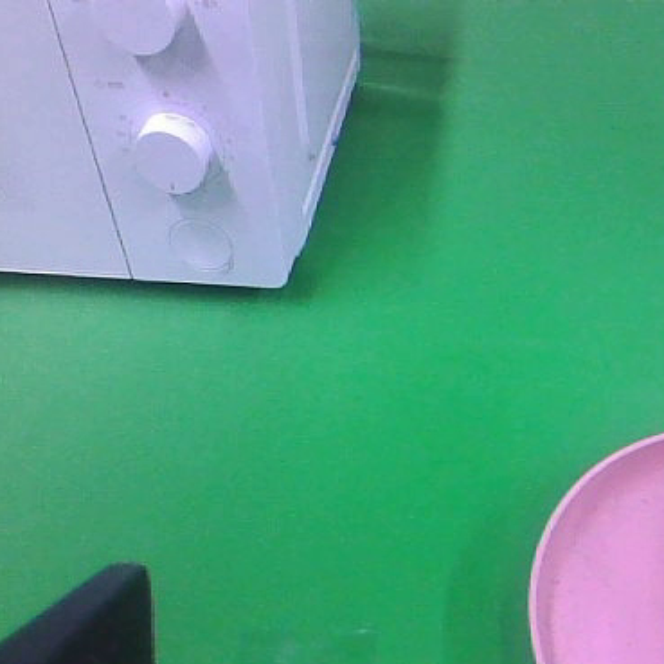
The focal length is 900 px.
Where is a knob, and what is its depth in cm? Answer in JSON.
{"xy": [143, 27], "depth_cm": 39.7}
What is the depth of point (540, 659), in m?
0.357
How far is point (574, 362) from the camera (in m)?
0.505
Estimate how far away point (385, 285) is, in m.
0.549
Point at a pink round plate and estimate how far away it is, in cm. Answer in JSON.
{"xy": [627, 540], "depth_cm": 41.5}
